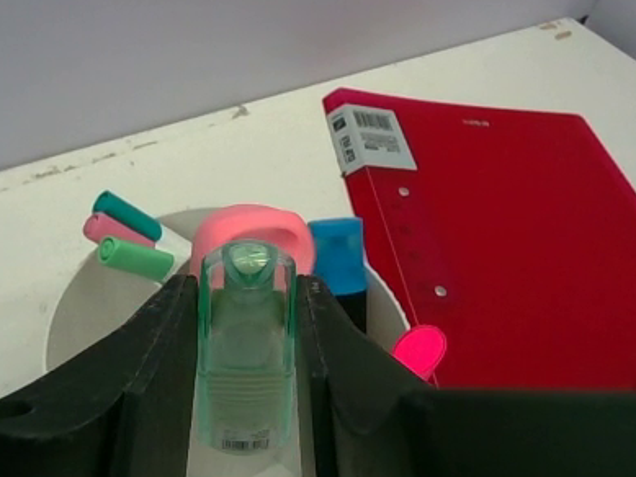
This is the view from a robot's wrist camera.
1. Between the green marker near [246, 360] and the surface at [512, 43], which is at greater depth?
Of the green marker near [246, 360] and the surface at [512, 43], the one farther from the camera is the surface at [512, 43].
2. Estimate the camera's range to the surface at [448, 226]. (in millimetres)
Along the camera's viewing axis, the surface at [448, 226] is 449 millimeters out.
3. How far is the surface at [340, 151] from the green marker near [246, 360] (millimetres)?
The Euclidean distance from the surface at [340, 151] to the green marker near [246, 360] measures 362 millimeters.
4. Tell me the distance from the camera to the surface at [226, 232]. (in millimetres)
The range from the camera to the surface at [226, 232] is 202 millimeters.
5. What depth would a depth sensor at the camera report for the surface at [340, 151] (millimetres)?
From where the picture was taken, the surface at [340, 151] is about 484 millimeters away.
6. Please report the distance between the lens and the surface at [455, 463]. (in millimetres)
The surface at [455, 463] lies at roughly 33 millimeters from the camera.
